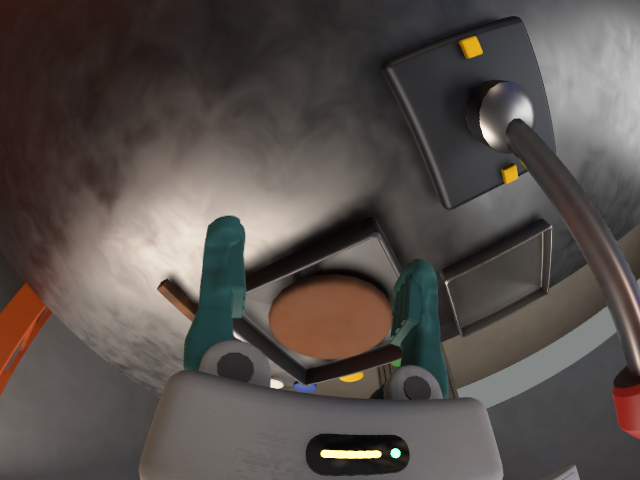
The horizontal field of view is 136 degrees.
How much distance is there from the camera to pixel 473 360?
1.97 metres

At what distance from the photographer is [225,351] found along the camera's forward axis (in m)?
0.06

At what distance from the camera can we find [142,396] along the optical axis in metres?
2.30

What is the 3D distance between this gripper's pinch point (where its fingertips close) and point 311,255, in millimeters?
142

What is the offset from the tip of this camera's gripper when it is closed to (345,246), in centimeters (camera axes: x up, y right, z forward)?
(0.2, 2.1, 12.3)

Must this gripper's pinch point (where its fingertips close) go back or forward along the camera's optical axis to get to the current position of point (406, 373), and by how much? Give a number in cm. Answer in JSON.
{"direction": "back", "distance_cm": 5.4}

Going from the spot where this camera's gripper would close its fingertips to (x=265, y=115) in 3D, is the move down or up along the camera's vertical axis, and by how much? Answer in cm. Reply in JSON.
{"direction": "up", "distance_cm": 11.6}

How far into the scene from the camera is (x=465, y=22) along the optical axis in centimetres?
15.6

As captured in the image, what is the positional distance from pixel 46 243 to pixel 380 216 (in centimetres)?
54.2

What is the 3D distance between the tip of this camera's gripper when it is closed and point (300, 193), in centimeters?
14.3

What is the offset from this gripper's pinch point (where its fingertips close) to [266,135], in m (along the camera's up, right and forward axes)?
(0.100, -0.050, 0.101)

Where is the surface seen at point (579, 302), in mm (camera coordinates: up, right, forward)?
(-580, 2407, 1624)

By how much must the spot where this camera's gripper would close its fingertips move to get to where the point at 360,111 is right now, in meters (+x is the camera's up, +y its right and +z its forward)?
(0.117, 0.032, 0.088)

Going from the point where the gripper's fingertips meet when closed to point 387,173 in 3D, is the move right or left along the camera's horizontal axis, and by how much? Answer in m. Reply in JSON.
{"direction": "right", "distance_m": 0.061}

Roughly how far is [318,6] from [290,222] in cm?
20.6

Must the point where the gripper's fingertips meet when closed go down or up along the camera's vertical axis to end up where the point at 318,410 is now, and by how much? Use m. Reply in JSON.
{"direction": "down", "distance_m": 0.023}

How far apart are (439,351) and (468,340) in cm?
217.2

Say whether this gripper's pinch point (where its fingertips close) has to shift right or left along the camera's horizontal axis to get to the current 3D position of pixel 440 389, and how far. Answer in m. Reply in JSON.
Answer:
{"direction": "right", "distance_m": 0.034}

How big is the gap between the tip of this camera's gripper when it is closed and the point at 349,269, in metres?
0.18

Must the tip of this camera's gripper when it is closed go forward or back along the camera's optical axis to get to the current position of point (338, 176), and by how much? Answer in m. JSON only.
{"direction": "forward", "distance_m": 0.121}
